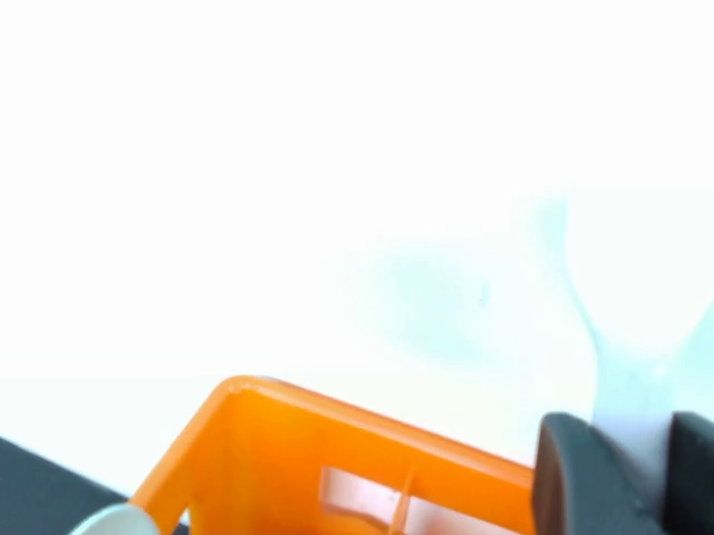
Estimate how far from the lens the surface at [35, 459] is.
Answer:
0.344m
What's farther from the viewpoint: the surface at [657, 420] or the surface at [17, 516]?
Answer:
the surface at [17, 516]
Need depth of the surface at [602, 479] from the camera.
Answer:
0.092m
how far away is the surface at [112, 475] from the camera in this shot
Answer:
0.339m
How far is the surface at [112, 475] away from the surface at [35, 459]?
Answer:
0.041m
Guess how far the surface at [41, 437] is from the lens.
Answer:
0.351m
